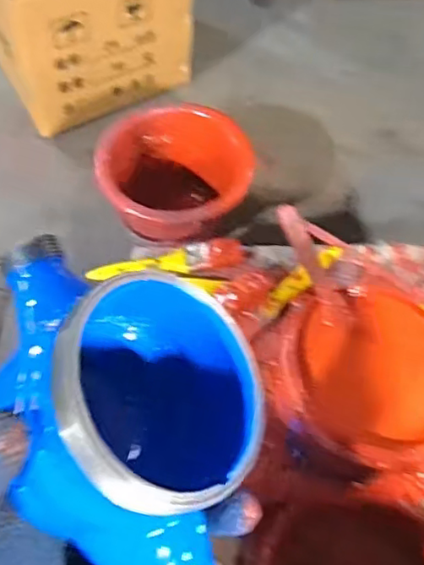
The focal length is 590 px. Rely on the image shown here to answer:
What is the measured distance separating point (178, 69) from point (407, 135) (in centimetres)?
41.0

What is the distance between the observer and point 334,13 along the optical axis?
3.748ft

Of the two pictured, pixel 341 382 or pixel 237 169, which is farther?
pixel 237 169

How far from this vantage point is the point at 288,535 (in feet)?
2.414

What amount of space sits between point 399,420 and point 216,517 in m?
0.298

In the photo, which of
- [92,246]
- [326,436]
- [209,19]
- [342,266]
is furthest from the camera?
[209,19]

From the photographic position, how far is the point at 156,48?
3.099ft

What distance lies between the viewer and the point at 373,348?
513 millimetres

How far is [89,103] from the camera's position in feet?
3.184

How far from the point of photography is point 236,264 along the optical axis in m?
0.679

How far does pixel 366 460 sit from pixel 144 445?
0.279 meters

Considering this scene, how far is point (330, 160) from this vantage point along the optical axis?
99.4cm

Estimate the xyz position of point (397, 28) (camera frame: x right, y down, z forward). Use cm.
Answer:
(36.6, -50.3, 114.8)

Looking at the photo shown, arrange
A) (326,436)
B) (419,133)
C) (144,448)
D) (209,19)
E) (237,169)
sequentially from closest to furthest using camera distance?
(144,448) → (326,436) → (237,169) → (419,133) → (209,19)

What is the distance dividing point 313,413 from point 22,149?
713 millimetres

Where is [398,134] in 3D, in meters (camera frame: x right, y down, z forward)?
(0.312, -0.251, 1.000)

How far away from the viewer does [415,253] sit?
0.719 metres

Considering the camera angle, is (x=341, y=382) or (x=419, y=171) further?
(x=419, y=171)

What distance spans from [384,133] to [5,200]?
2.132ft

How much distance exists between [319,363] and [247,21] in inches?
38.24

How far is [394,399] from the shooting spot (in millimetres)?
495

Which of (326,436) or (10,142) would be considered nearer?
(326,436)

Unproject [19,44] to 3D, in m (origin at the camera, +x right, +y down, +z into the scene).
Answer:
(-0.286, -0.355, 0.823)
